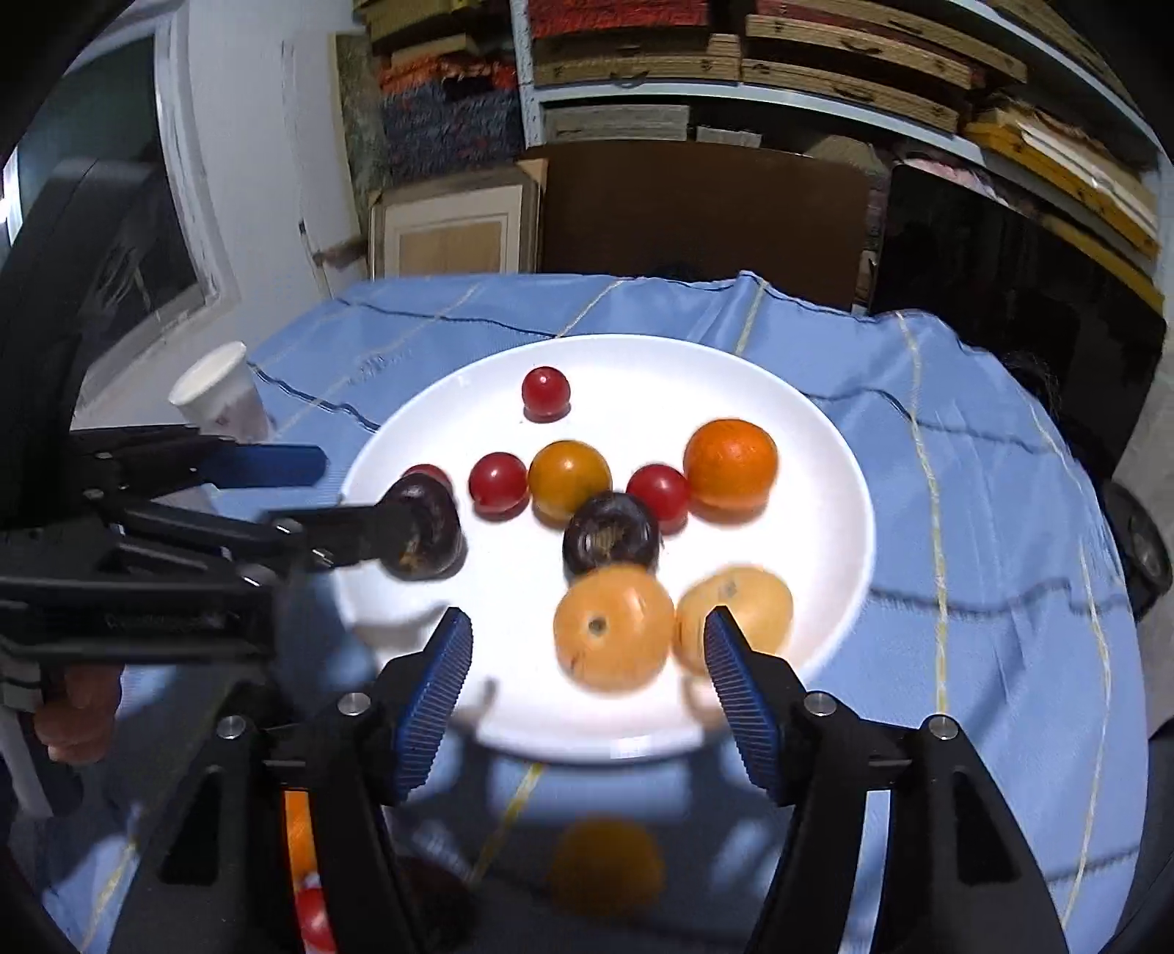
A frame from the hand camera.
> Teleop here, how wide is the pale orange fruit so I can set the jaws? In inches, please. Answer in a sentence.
I'd estimate 1.7 inches.
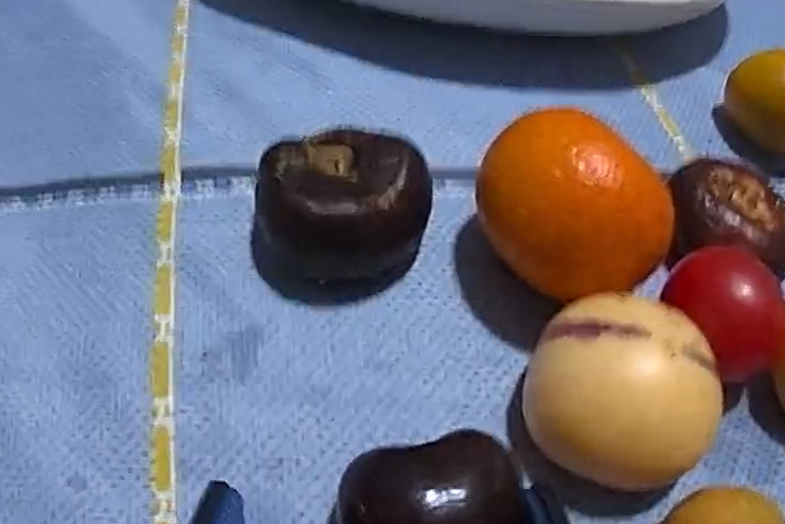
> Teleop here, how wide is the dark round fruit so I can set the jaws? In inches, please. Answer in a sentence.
I'd estimate 1.5 inches.
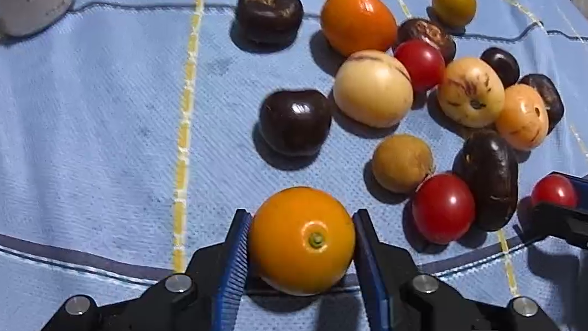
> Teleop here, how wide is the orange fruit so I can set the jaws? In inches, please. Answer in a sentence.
I'd estimate 1.4 inches.
